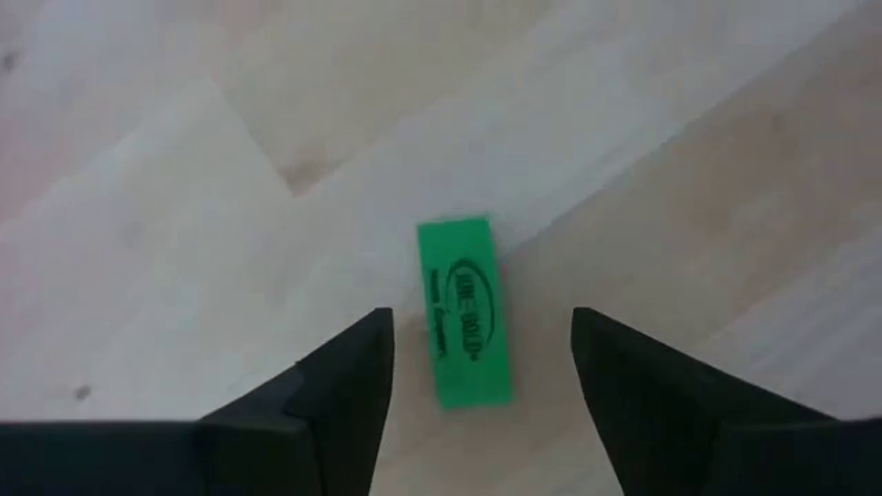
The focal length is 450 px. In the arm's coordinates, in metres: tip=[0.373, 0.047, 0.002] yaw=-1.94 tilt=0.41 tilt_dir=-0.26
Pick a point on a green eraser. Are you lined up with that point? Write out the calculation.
Green eraser: at (458, 256)
Going straight down, the gripper lands at: (484, 328)
Error right in the image ~ -0.007 m
Error up in the image ~ 0.018 m
Image right, in the arm's axes = (cos(yaw), sin(yaw)) = (cos(-1.94), sin(-1.94)) = (-0.361, -0.933)
Image up, in the arm's axes = (-sin(yaw), cos(yaw)) = (0.933, -0.361)
Move = error right * image right + error up * image up = -0.007 * (-0.361, -0.933) + 0.018 * (0.933, -0.361) = (0.019, 0.000) m
Goal = tip + move = (0.373, 0.047) + (0.019, 0.000) = (0.392, 0.047) m
Distance to move = sqrt(0.019**2 + 0.000**2) = 0.019 m
Lined up (within 0.02 m)? 0.019 < 0.02, so yes
